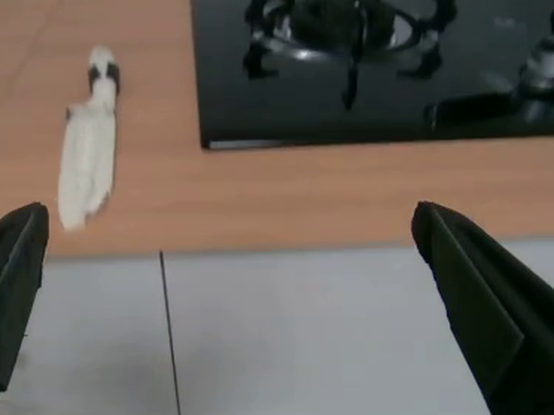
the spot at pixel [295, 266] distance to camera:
0.386m
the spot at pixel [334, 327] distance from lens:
0.468m
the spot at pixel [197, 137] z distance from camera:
0.421m
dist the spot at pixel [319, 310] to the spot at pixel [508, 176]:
0.186m
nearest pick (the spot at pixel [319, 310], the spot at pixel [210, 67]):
the spot at pixel [319, 310]
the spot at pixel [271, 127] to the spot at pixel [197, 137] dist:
0.066m
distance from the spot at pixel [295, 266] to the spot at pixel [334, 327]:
0.112m
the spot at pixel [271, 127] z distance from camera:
0.437m
